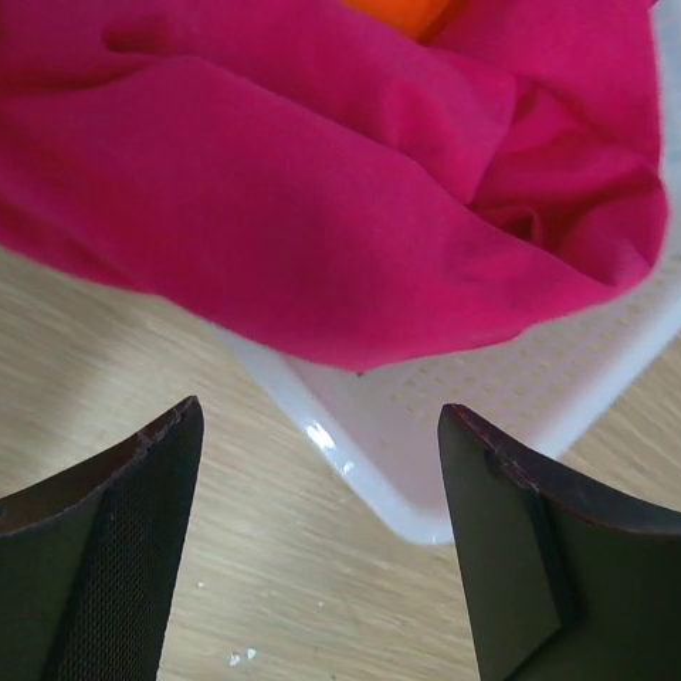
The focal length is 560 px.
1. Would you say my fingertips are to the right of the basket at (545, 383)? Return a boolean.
false
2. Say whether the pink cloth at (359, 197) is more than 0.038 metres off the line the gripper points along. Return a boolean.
false
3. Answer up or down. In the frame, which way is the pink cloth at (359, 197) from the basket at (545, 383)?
up
